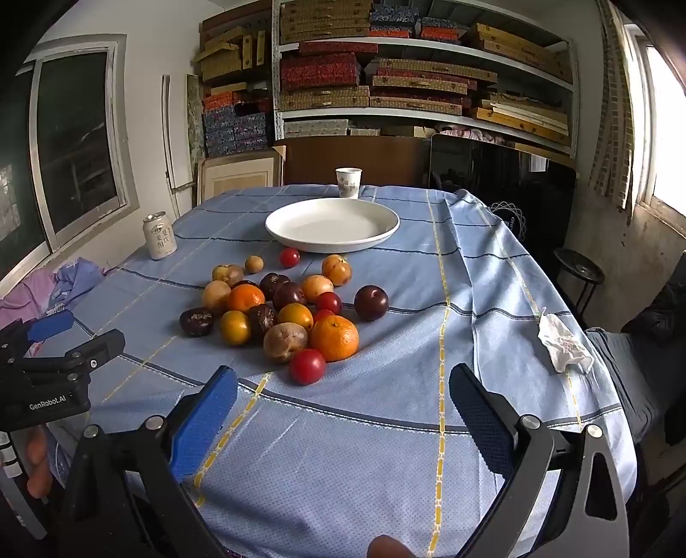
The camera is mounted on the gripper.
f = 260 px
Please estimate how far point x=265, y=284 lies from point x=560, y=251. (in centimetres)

160.6 cm.

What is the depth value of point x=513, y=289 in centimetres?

34.3 cm.

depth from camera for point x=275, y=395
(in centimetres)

20.9 cm.

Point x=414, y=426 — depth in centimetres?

19.2 cm.

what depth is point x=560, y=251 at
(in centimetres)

115.3 cm.

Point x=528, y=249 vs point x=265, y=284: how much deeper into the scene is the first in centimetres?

99.8 cm.

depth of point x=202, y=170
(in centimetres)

148.1 cm.

